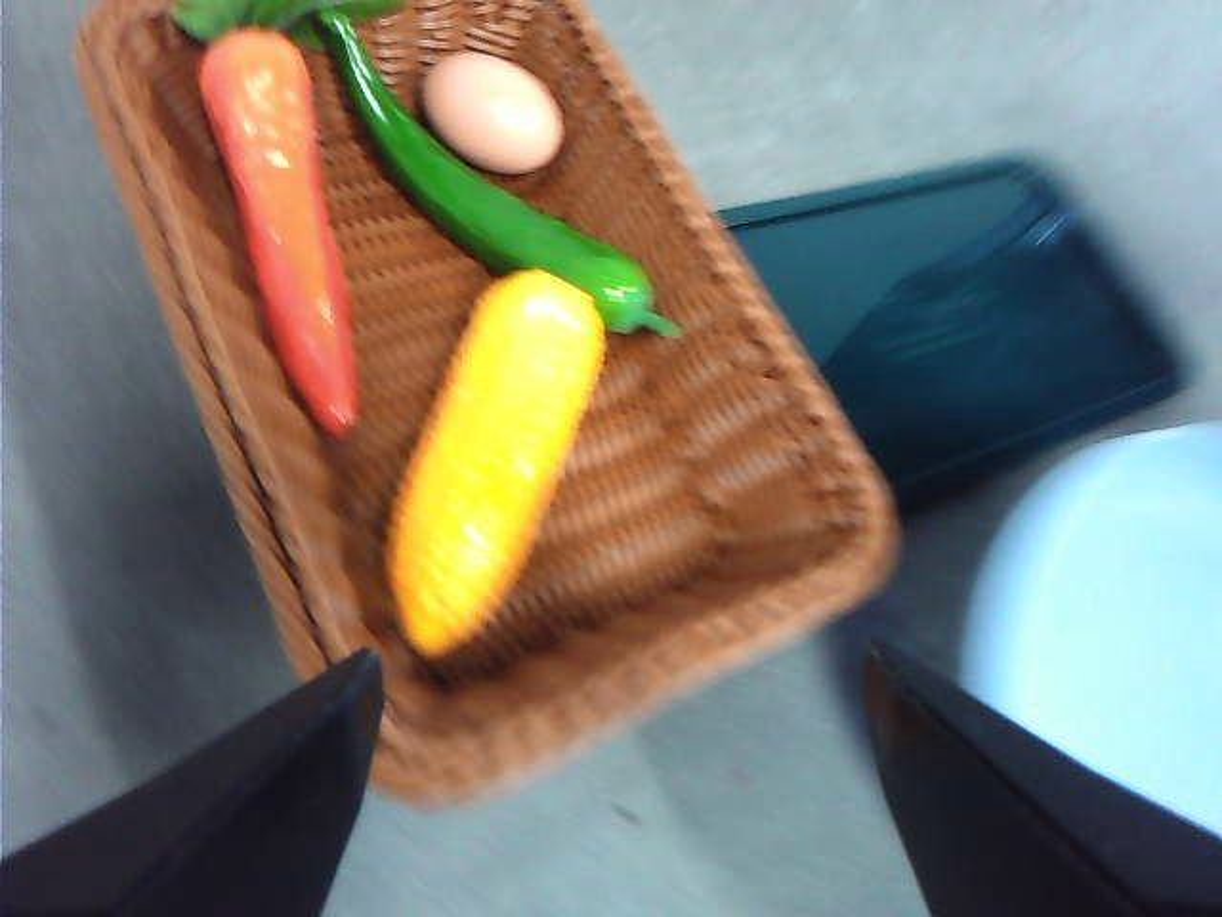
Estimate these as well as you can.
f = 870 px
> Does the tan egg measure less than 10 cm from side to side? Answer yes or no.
yes
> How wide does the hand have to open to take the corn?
roughly 4.8 cm
